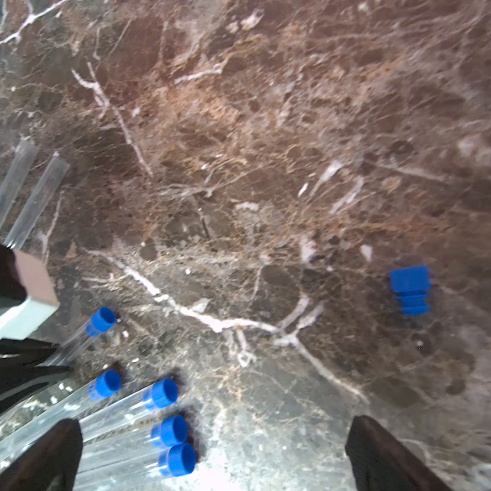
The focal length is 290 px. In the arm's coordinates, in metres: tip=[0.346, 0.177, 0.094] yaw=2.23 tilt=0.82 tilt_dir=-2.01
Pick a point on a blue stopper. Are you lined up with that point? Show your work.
Blue stopper: pixel (169, 435)
Spot straight below the gripper: (273, 395)
Offset right in the picture ~ -0.061 m
Offset up in the picture ~ -0.023 m
Picture right, in the arm's axes = (cos(yaw), sin(yaw)) = (cos(2.23), sin(2.23)) = (-0.612, 0.790)
Picture up, in the arm's axes = (-sin(yaw), cos(yaw)) = (-0.790, -0.612)
Move = offset right * picture right + offset up * picture up = -0.061 * (-0.612, 0.790) + (-0.023) * (-0.790, -0.612) = (0.056, -0.034) m
Target = tip + move = (0.346, 0.177) + (0.056, -0.034) = (0.402, 0.143) m
Length of the move = sqrt(0.056**2 + (-0.034)**2) = 0.066 m
Lined up (within 0.02 m)? 0.066 >= 0.02, so no
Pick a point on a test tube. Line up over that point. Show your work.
Test tube: pixel (91, 393)
Spot straight below the gripper: (273, 395)
Offset right in the picture ~ -0.128 m
Offset up in the picture ~ -0.007 m
Picture right, in the arm's axes = (cos(yaw), sin(yaw)) = (cos(2.23), sin(2.23)) = (-0.612, 0.790)
Picture up, in the arm's axes = (-sin(yaw), cos(yaw)) = (-0.790, -0.612)
Move = offset right * picture right + offset up * picture up = -0.128 * (-0.612, 0.790) + (-0.007) * (-0.790, -0.612) = (0.084, -0.097) m
Target = tip + move = (0.346, 0.177) + (0.084, -0.097) = (0.430, 0.080) m
Length of the move = sqrt(0.084**2 + (-0.097)**2) = 0.128 m
Lined up to begin with (within 0.02 m)? 0.128 >= 0.02, so no
